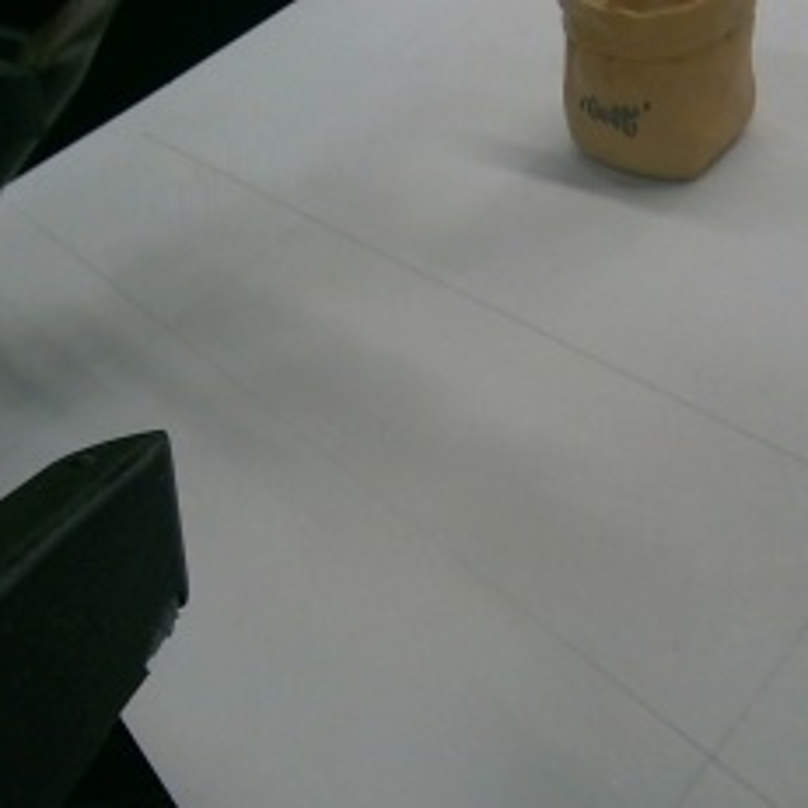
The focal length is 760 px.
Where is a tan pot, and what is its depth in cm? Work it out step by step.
Location: (659, 75)
Opposite edges: (564, 89), (753, 89)
Apparent span = 753 − 564 = 189 px
Physical span ≈ 8.0 cm
Depth = focal length × physical span ÷ apparent span = 760 × 8.0 ÷ 189 = 32.2 cm
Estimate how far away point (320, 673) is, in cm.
23.8
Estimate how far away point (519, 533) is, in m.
0.251
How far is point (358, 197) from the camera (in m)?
0.400
